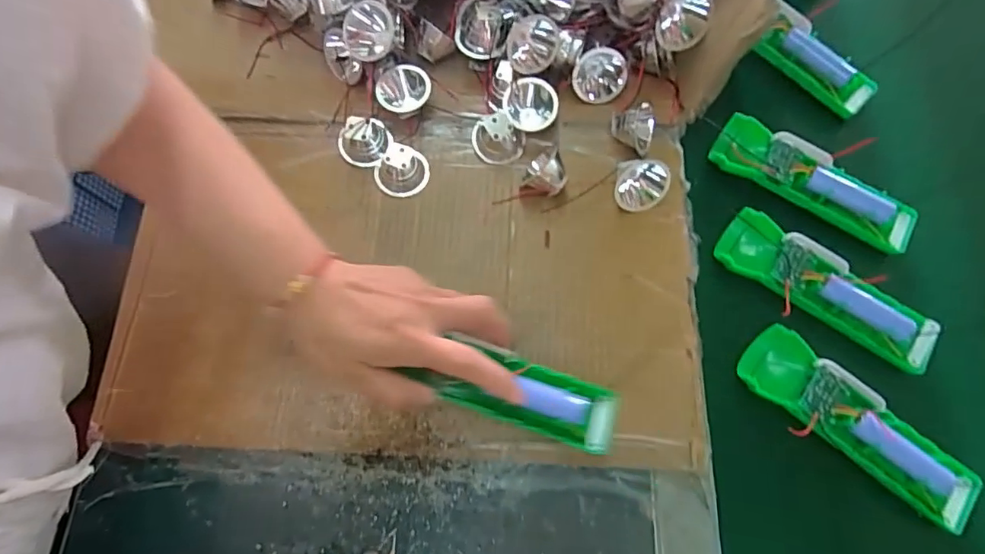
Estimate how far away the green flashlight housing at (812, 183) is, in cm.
40.9
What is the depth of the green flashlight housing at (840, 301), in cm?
37.7
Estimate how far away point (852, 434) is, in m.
0.33
